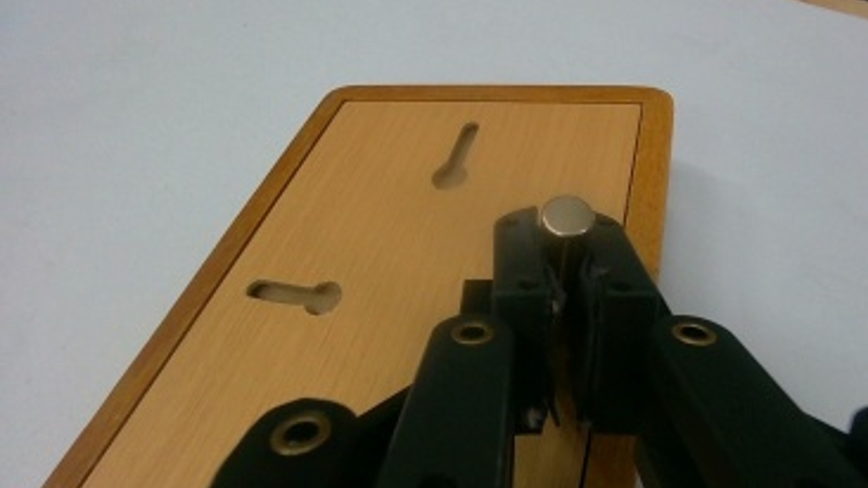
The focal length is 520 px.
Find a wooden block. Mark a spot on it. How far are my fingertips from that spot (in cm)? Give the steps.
Where the fingertips would meet: at (542, 259), depth ≈ 11.2 cm
Wooden block: at (349, 223), depth ≈ 13.7 cm
Forward = object depth - fingertip depth = 13.7 - 11.2 = 2.5 cm
Right of the fingertips ≈ -4.9 cm
Down from the fingertips ≈ -0.8 cm
Straight-line distance = √(forward² + right² + down²) = √(2.5² + (-4.9)² + (-0.8)²) = 5.6 cm
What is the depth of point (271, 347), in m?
0.11
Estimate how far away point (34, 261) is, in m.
0.17
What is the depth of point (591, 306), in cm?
7.8
